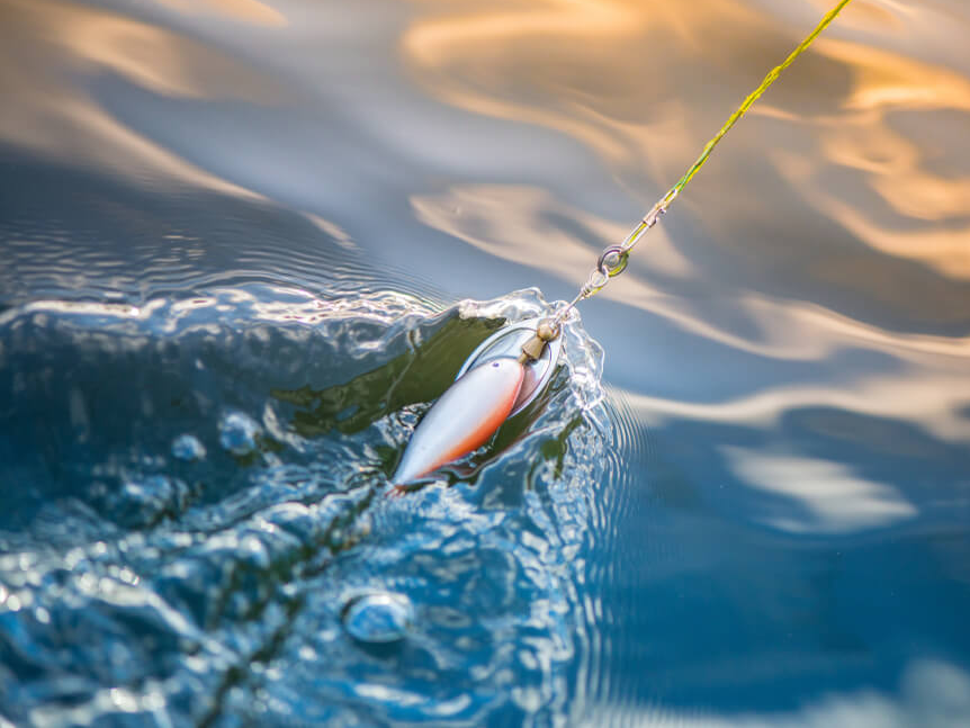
Operator: How far from the camera would you say the bubble in water at column 378, row 617 is, in cm? No need to be exact.
Robot: 26
Operator: Does the bubble in water at column 378, row 617 surpass 4 cm in width? True or false?
Robot: false
Operator: Could you tell me how far apart the bubble in water at column 378, row 617 and the fish-shaped lure at column 482, row 397 really are, in cm? No need to be exact.
Robot: 6
